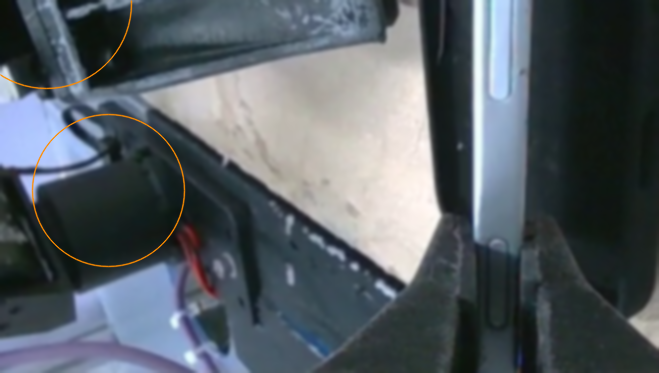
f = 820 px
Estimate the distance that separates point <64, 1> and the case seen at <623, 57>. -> 14 cm
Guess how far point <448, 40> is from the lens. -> 22 cm
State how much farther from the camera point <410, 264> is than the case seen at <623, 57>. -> 13 cm
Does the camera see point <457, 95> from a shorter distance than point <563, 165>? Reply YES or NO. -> NO
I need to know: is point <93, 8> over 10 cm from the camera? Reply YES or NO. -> YES
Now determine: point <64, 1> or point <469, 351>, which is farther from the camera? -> point <64, 1>
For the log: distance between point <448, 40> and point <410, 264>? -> 10 cm
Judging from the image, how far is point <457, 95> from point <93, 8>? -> 10 cm
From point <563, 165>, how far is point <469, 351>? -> 11 cm
